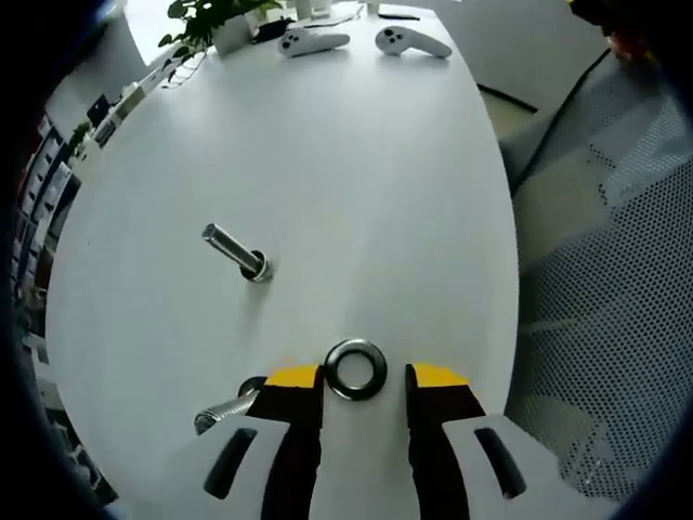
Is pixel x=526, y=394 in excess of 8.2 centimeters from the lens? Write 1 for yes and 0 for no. 1
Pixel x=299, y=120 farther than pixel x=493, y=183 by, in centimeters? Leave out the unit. 3.3
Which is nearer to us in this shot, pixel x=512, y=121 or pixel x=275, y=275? pixel x=275, y=275
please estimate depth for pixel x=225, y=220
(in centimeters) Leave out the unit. 16.2
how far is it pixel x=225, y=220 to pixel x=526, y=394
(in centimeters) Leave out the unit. 27.6
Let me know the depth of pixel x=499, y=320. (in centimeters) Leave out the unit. 13.1
